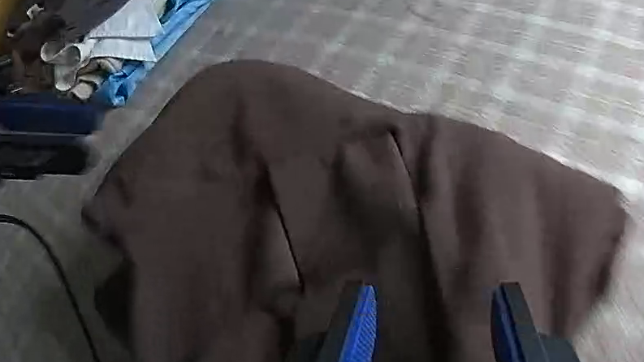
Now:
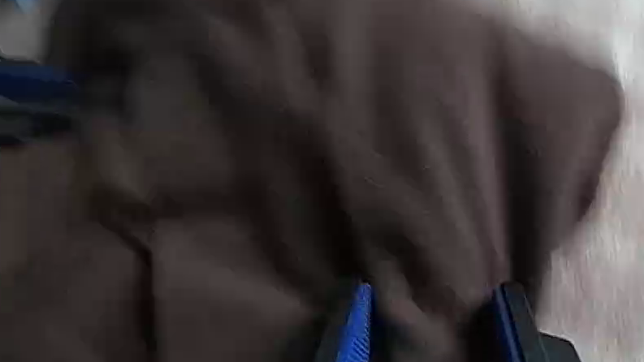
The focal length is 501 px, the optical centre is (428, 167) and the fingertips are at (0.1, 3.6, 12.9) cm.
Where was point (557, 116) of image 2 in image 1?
[576, 216]
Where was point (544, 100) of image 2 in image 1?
[566, 203]
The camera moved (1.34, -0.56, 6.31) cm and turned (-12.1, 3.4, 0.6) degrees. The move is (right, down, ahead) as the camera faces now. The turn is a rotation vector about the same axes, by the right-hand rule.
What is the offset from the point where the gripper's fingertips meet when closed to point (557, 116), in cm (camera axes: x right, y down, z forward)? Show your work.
Match in image 1: (576, 216)
Lens distortion: too large to triangulate
Estimated depth ≈ 13.2 cm
Right of the camera = (x − centre x) × depth ÷ focal length = (557 − 428) × 13.2 ÷ 501 = 3.4 cm
Down from the camera = (y − centre y) × depth ÷ focal length = (116 − 167) × 13.2 ÷ 501 = -1.3 cm
Offset = (right, down, depth) − fingertips = (3.4, -1.3, 13.2) − (0.1, 3.6, 12.9) = (3.3, -4.9, 0.3) cm
If I closed now, would that point be between the fingertips? no
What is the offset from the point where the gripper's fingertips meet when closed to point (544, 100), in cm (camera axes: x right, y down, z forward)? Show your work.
Match in image 1: (566, 203)
Lens distortion: small
With the camera's turn undone = (566, 203) rotated by (12.1, -3.4, -0.6) degrees = (535, 96)
Disparity in x = 535 − 544 = -9 px, too small to triangulate
Estimated depth ≈ 13.4 cm
Right of the camera = (x − centre x) × depth ÷ focal length = (544 − 428) × 13.4 ÷ 501 = 3.1 cm
Down from the camera = (y − centre y) × depth ÷ focal length = (100 − 167) × 13.4 ÷ 501 = -1.8 cm
Offset = (right, down, depth) − fingertips = (3.1, -1.8, 13.4) − (0.1, 3.6, 12.9) = (3.0, -5.4, 0.5) cm
If I closed now, would that point be between the fingertips? no
